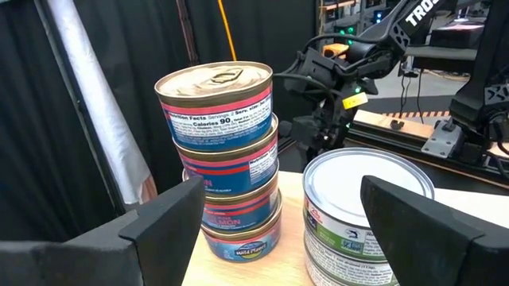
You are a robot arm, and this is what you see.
Input: How far does the top tin at pixel [335, 171] sit from the gripper fingertips? A rough figure will do.
Output: Approx. 4 inches
Input: Would the tool's pointing direction hit within 1 inch of the can at pixel [215, 94]? Reply YES or NO.
Output: NO
